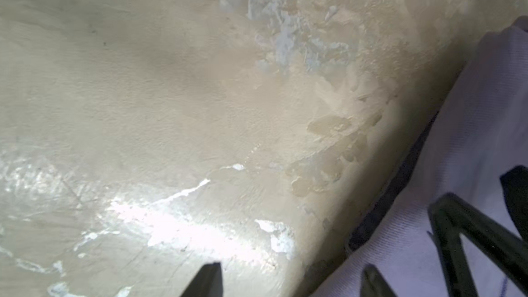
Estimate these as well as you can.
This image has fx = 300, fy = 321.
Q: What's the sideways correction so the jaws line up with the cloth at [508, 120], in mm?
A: Around 128 millimetres to the right.
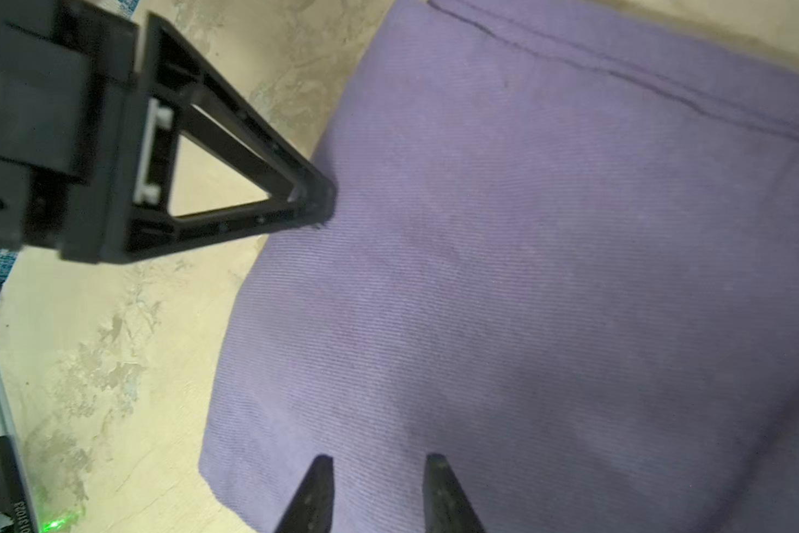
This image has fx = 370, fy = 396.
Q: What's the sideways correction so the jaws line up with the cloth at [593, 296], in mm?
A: Around 70 millimetres to the right.
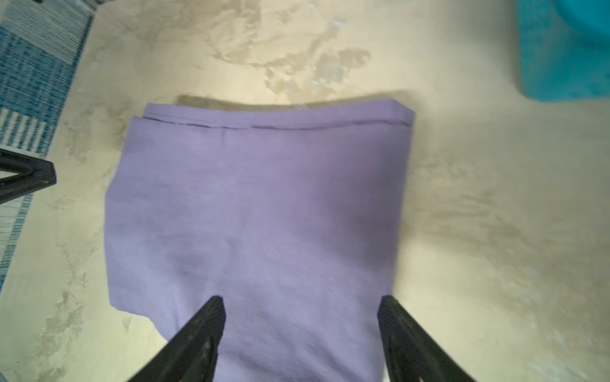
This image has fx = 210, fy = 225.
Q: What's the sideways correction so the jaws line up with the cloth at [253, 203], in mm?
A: Around 48 millimetres to the left.
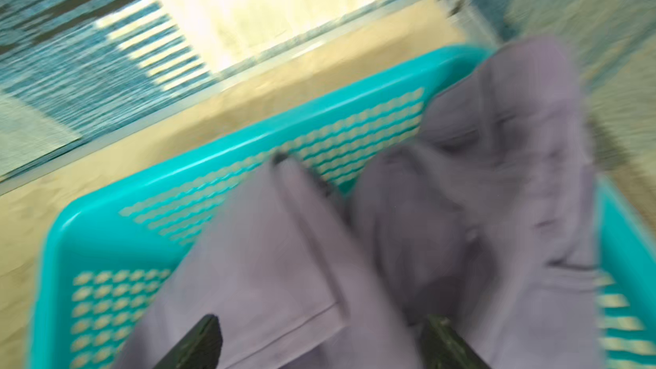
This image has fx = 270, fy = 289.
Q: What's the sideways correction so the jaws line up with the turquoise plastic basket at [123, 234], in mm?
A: Around 166 millimetres to the left.
